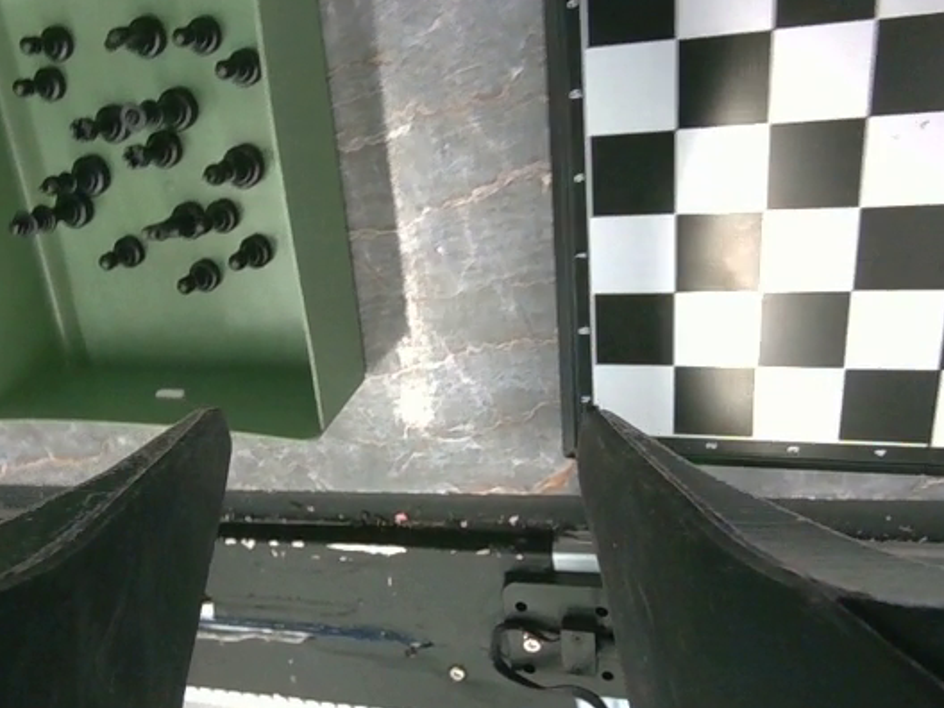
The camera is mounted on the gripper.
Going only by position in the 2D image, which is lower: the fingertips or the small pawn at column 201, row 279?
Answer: In the 2D image, the fingertips appear lower than the small pawn at column 201, row 279.
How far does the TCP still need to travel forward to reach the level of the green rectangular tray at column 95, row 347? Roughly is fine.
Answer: That'd be 0.18 m.
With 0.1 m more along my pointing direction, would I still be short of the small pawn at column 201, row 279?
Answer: Yes
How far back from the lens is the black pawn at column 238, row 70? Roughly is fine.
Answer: About 0.33 m.
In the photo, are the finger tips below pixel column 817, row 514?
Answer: No.
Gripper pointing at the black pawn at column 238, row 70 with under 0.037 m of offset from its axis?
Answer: No
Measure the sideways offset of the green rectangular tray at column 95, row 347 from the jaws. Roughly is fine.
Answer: 0.17 m left.
